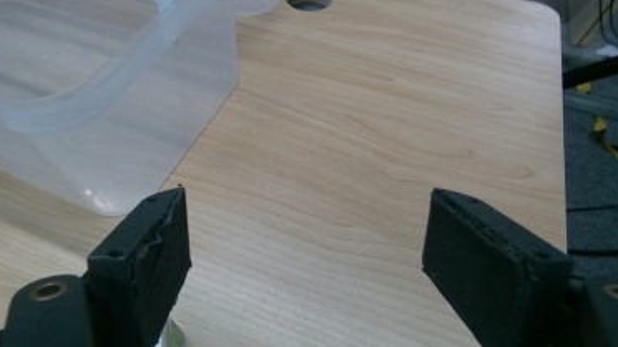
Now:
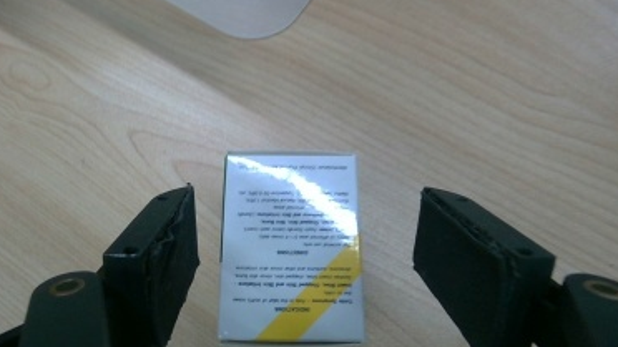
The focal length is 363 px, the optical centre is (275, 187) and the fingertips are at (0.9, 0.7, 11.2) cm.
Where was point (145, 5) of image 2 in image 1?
[36, 199]
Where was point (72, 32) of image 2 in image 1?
out of view
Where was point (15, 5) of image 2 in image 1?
out of view
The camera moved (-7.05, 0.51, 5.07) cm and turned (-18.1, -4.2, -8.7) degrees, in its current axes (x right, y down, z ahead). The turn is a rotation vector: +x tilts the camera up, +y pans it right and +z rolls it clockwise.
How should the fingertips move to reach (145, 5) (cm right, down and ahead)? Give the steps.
Same point in image 1: (36, 199)
Lens distortion: small
Corrected for the turn = (36, 199) rotated by (18.1, 4.2, 8.7) degrees = (70, 48)
Disparity in x = 70 - 145 = -75 px
Pixels from centre = 70 - 275 = -205 px
Depth = (focal length * move right - pixels from centre * move ahead) / disparity = (363 * (-7.05) - (-205) * 5.07) / (-75) = (-2559.15 - (-1039.35)) / (-75) = -1519.8 / (-75) = 20.3 cm
Right of the camera = (x - centre x) * depth / focal length = (145 - 275) * 20.3 / 363 = -7.3 cm
Down from the camera = (y - centre y) * depth / focal length = (5 - 187) * 20.3 / 363 = -10.2 cm
Offset = (right, down, depth) - fingertips = (-7.3, -10.2, 20.3) - (0.9, 0.7, 11.2) = (-8.2, -10.9, 9.1) cm
Between the fingers? no
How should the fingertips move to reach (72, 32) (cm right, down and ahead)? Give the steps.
Same point in image 1: out of view, so can't triangulate
Estimated depth ~ 19.3 cm
Right of the camera = (x - centre x) * depth / focal length = (72 - 275) * 19.3 / 363 = -10.8 cm
Down from the camera = (y - centre y) * depth / focal length = (32 - 187) * 19.3 / 363 = -8.2 cm
Offset = (right, down, depth) - fingertips = (-10.8, -8.2, 19.3) - (0.9, 0.7, 11.2) = (-11.7, -8.9, 8.1) cm
Between the fingers? no
